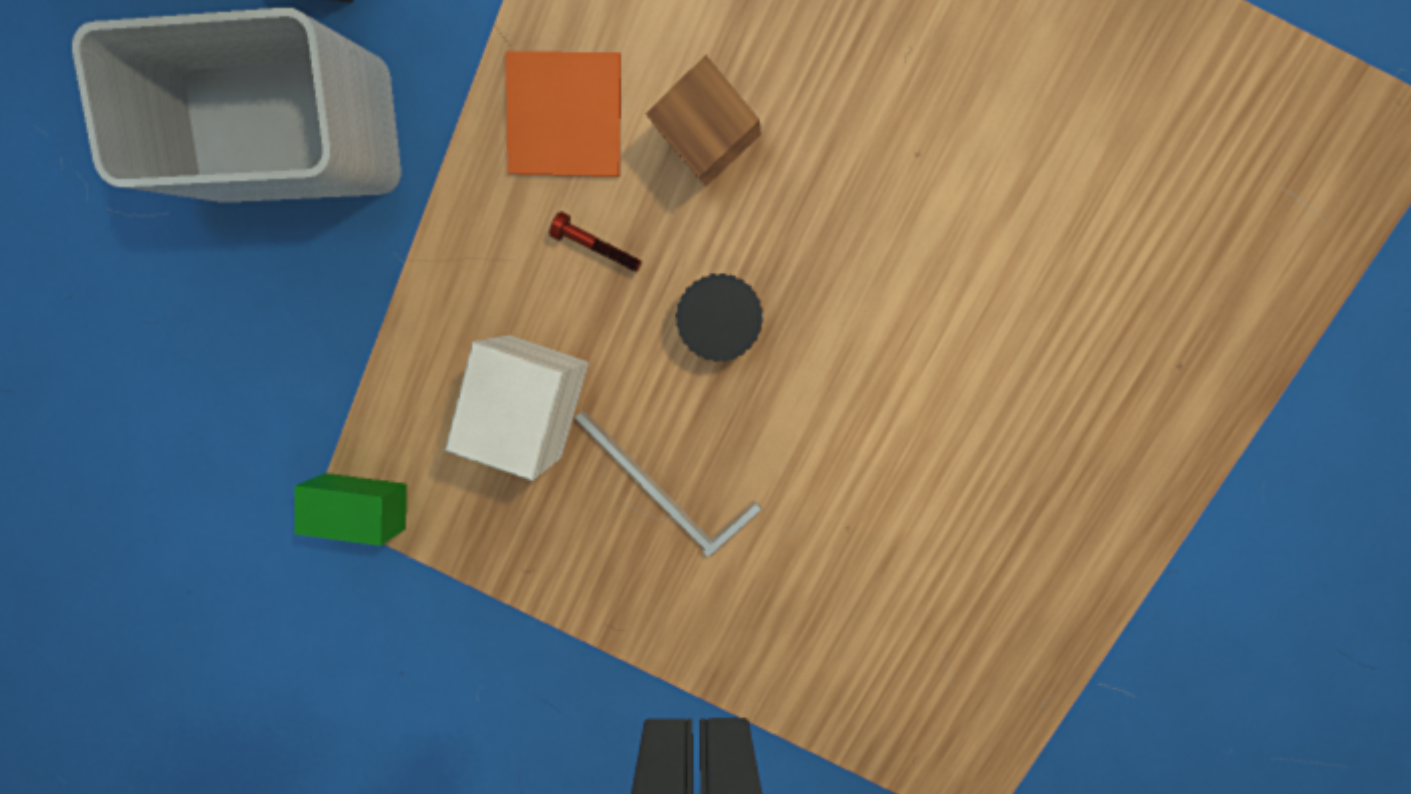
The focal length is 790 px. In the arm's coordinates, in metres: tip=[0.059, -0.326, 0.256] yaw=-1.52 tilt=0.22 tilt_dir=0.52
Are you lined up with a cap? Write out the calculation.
Cap: pixel (718, 316)
Where the gripper would land: (748, 453)
Error right in the image ≈ -0.012 m
Error up in the image ≈ 0.060 m
Image right, in the arm's axes = (cos(yaw), sin(yaw)) = (cos(-1.52), sin(-1.52)) = (0.051, -0.999)
Image up, in the arm's axes = (-sin(yaw), cos(yaw)) = (0.999, 0.051)
Move = error right × image right + error up × image up = -0.012 × (0.051, -0.999) + 0.060 × (0.999, 0.051) = (0.059, 0.015) m
New position = tip + move = (0.059, -0.326) + (0.059, 0.015) = (0.118, -0.311) m
Distance to move = √(0.059² + 0.015²) = 0.061 m
Lined up (within 0.02 m)? 0.061 ≥ 0.02, so no
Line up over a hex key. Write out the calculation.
Hex key: pixel (664, 497)
Where the gripper would land: (748, 453)
Error right in the image ≈ -0.037 m
Error up in the image ≈ -0.019 m
Image right, in the arm's axes = (cos(yaw), sin(yaw)) = (cos(-1.52), sin(-1.52)) = (0.051, -0.999)
Image up, in the arm's axes = (-sin(yaw), cos(yaw)) = (0.999, 0.051)
Move = error right × image right + error up × image up = -0.037 × (0.051, -0.999) + (-0.019) × (0.999, 0.051) = (-0.021, 0.036) m
New position = tip + move = (0.059, -0.326) + (-0.021, 0.036) = (0.038, -0.290) m
Distance to move = √((-0.021)² + 0.036²) = 0.042 m
Lined up to begin with (within 0.02 m)? 0.042 ≥ 0.02, so no
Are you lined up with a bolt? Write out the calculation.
Bolt: pixel (591, 242)
Where the gripper would land: (748, 453)
Error right in the image ≈ -0.065 m
Error up in the image ≈ 0.089 m
Image right, in the arm's axes = (cos(yaw), sin(yaw)) = (cos(-1.52), sin(-1.52)) = (0.051, -0.999)
Image up, in the arm's axes = (-sin(yaw), cos(yaw)) = (0.999, 0.051)
Move = error right × image right + error up × image up = -0.065 × (0.051, -0.999) + 0.089 × (0.999, 0.051) = (0.086, 0.069) m
New position = tip + move = (0.059, -0.326) + (0.086, 0.069) = (0.145, -0.257) m
Distance to move = √(0.086² + 0.069²) = 0.110 m
Lined up (within 0.02 m)? 0.110 ≥ 0.02, so no
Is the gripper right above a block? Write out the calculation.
Block: pixel (515, 405)
Where the gripper would land: (748, 453)
Error right in the image ≈ -0.088 m
Error up in the image ≈ 0.026 m
Image right, in the arm's axes = (cos(yaw), sin(yaw)) = (cos(-1.52), sin(-1.52)) = (0.051, -0.999)
Image up, in the arm's axes = (-sin(yaw), cos(yaw)) = (0.999, 0.051)
Move = error right × image right + error up × image up = -0.088 × (0.051, -0.999) + 0.026 × (0.999, 0.051) = (0.021, 0.089) m
New position = tip + move = (0.059, -0.326) + (0.021, 0.089) = (0.080, -0.237) m
Distance to move = √(0.021² + 0.089²) = 0.091 m
Lined up (within 0.02 m)? 0.091 ≥ 0.02, so no
